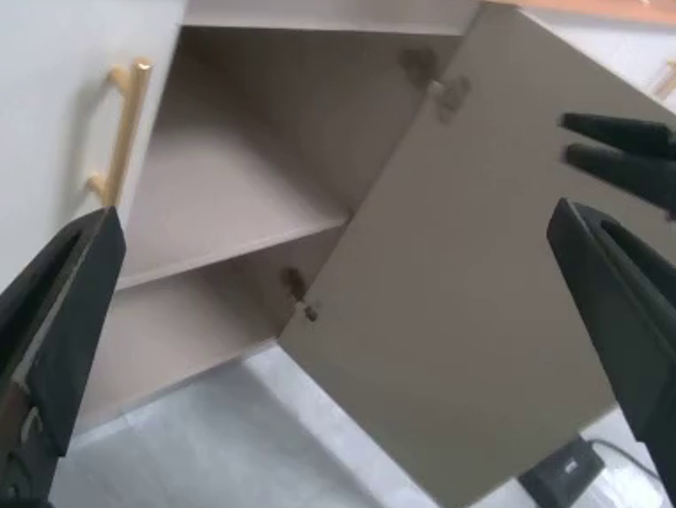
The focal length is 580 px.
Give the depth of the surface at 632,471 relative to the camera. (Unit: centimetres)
I'd say 132.1 centimetres.
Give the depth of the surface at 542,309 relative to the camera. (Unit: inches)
Its depth is about 27.7 inches.
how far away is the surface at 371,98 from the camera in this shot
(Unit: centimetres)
I'd say 75.3 centimetres.
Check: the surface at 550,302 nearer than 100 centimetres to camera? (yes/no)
yes
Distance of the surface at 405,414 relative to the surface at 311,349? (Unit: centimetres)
About 18.0 centimetres apart.
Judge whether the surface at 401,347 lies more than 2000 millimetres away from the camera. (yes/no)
no
